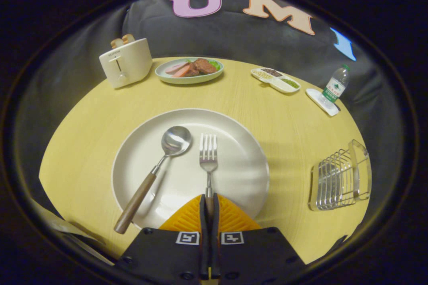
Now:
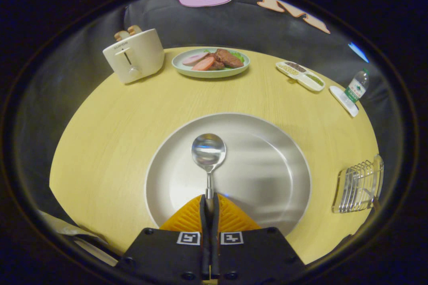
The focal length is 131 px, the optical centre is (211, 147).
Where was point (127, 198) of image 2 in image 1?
[105, 186]
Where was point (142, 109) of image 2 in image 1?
[126, 111]
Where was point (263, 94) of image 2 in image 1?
[232, 97]
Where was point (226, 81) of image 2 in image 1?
[200, 87]
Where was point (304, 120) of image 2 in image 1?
[272, 118]
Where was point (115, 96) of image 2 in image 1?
[105, 99]
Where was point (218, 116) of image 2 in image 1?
[185, 114]
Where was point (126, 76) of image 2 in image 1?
[116, 82]
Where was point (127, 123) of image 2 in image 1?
[112, 123]
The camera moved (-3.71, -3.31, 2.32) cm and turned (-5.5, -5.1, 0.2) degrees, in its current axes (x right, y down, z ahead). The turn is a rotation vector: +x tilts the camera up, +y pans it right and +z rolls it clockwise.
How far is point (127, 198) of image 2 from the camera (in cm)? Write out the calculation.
Same point in image 1: (105, 186)
Lens distortion: too large to triangulate
Estimated depth ≈ 17.6 cm
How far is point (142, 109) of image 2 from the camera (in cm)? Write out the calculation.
Same point in image 1: (126, 111)
Lens distortion: too large to triangulate
Estimated depth ≈ 24.7 cm
